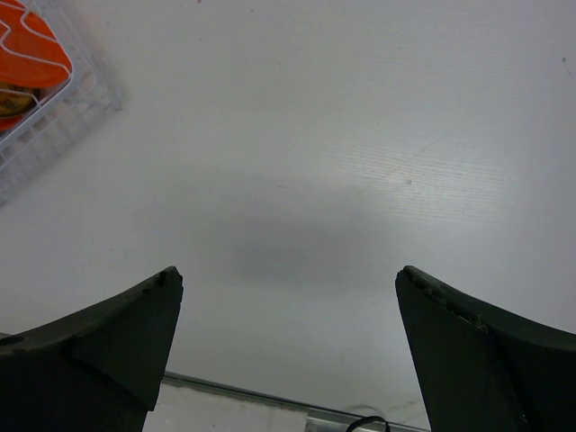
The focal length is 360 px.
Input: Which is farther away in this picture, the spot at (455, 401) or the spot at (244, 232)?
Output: the spot at (244, 232)
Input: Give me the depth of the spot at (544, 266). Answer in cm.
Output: approx. 39.0 centimeters
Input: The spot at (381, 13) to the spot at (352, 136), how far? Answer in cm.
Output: approx. 14.0 centimeters
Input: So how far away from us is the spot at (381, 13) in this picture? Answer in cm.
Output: approx. 39.7 centimeters
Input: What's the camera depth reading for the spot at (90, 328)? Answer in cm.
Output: approx. 8.3 centimeters
